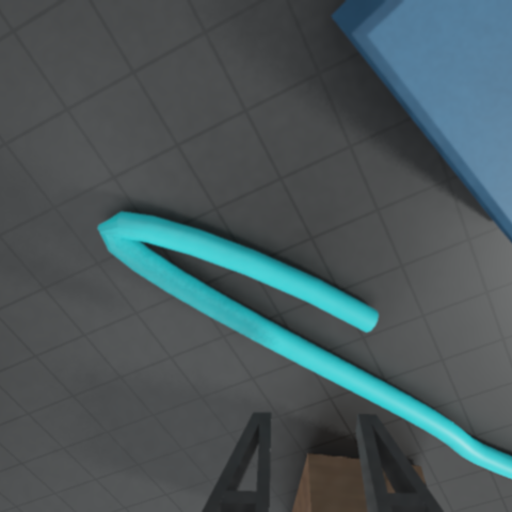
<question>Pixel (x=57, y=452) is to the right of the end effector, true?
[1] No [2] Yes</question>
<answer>1</answer>
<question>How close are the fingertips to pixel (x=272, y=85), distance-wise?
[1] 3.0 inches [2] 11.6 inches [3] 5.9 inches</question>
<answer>1</answer>
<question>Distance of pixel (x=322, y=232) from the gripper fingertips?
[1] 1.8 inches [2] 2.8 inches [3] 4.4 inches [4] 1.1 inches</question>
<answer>1</answer>
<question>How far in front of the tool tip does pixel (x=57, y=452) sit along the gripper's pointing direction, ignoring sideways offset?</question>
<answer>0.8 inches.</answer>
